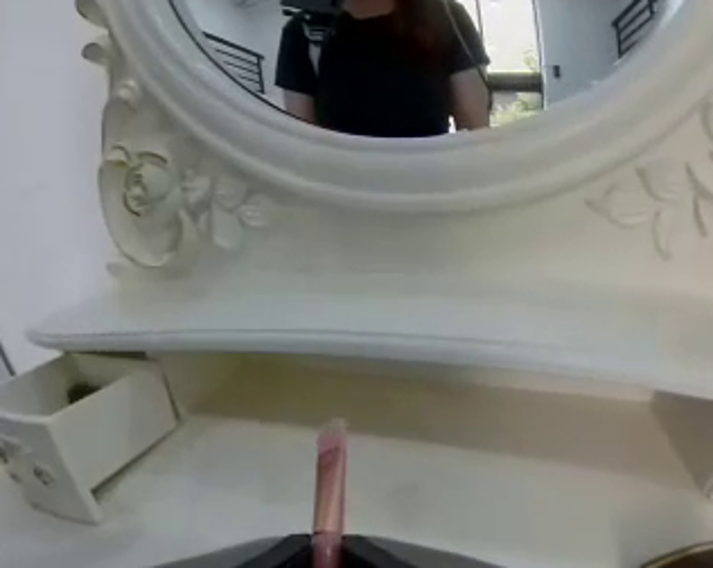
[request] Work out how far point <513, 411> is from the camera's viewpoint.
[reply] Approx. 230 millimetres
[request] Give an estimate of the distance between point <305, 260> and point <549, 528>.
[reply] Approx. 252 millimetres
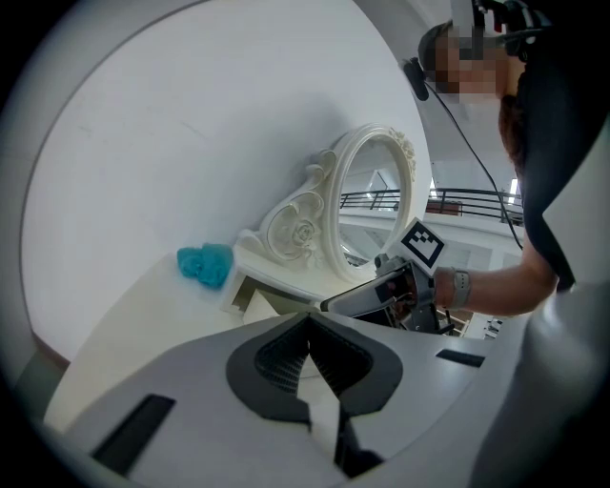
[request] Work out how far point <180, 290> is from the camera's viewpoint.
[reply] Approx. 216 millimetres
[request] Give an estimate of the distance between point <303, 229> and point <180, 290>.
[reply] Approx. 287 millimetres
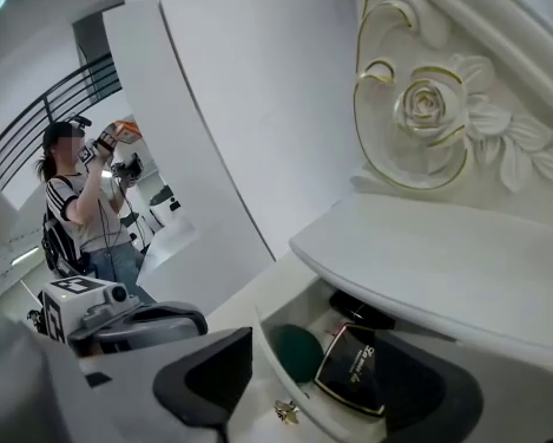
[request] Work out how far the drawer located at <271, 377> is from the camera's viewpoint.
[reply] Approx. 165 millimetres
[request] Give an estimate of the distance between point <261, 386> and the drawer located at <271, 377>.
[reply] Approx. 18 millimetres
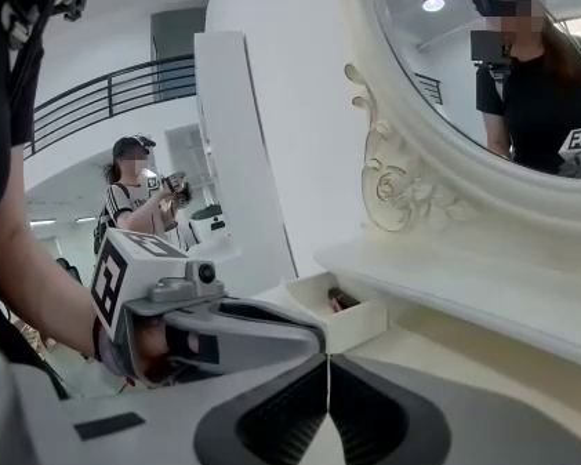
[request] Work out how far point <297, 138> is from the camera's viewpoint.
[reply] Approx. 674 millimetres
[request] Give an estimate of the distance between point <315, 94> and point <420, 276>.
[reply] Approx. 527 millimetres
